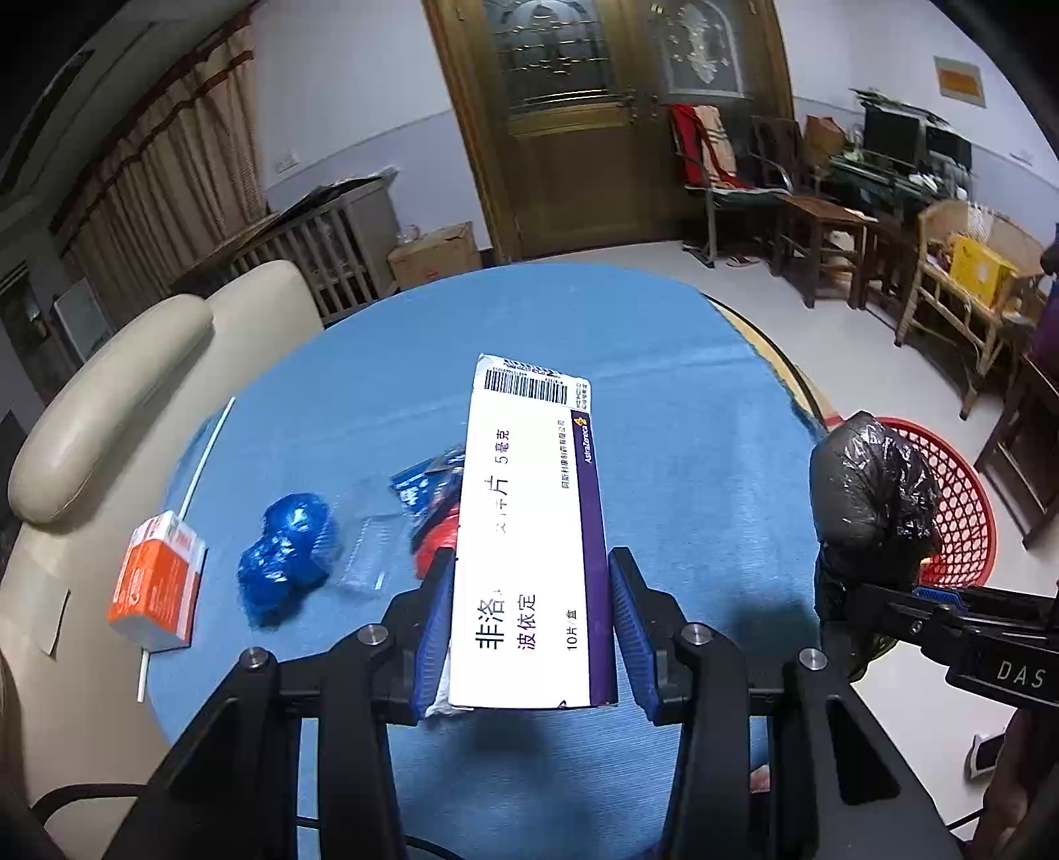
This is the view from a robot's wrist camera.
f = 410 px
> Estimate the long white medicine box's real width, not how big it looks in the image. No need to be exact. Don't use digits.
Four centimetres.
